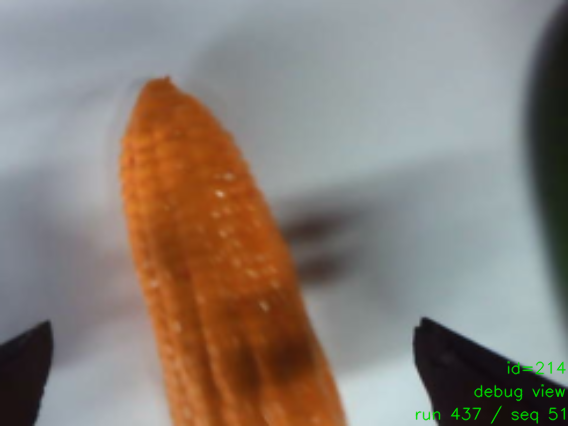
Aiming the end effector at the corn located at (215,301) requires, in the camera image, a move up.
